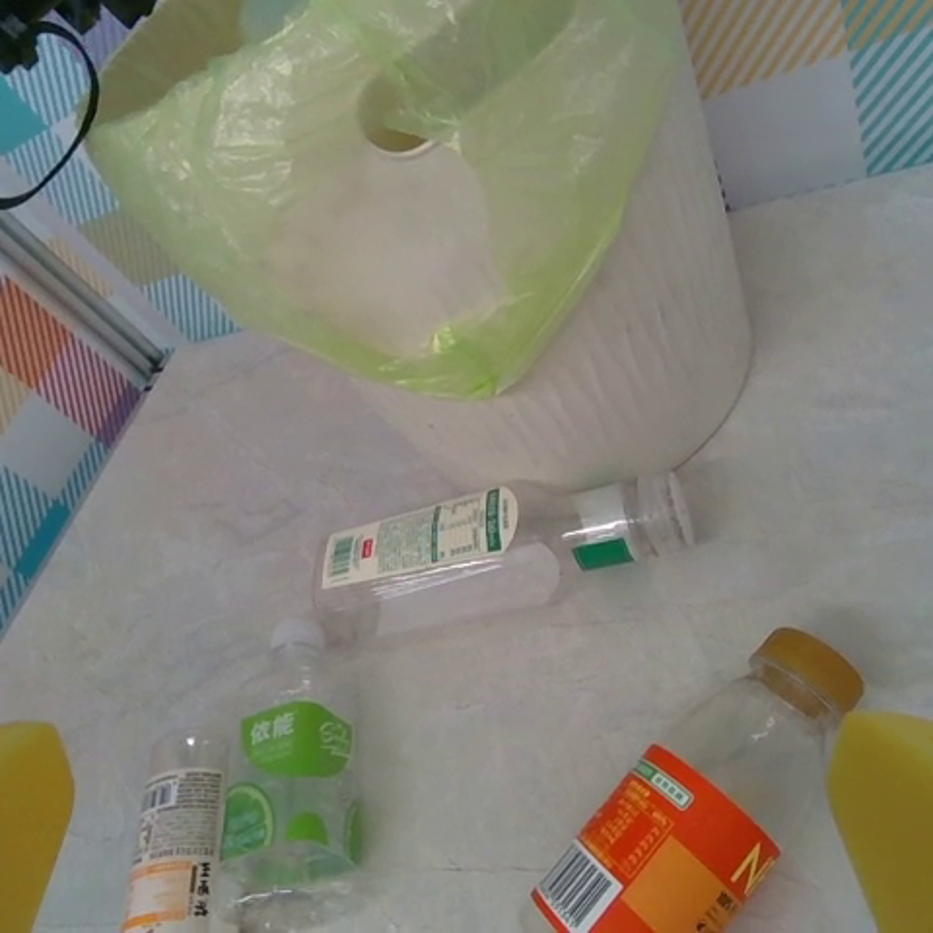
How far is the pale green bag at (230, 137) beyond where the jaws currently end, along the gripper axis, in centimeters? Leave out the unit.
20.3
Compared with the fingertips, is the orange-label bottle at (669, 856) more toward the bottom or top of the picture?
bottom
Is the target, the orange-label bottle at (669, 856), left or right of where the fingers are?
right
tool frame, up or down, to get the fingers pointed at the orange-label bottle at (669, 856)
down
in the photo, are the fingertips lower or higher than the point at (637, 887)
higher
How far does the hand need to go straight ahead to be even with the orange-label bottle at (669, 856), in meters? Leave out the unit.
0.112
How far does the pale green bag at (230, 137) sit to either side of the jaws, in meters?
left 0.069
